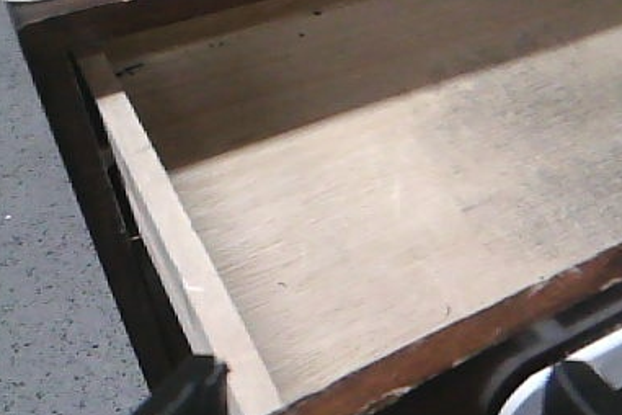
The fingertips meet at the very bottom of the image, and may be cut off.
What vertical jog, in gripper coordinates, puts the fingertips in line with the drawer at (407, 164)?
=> down 2.9 centimeters
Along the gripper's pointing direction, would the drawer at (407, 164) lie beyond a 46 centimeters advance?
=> no
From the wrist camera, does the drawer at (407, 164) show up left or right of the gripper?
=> right
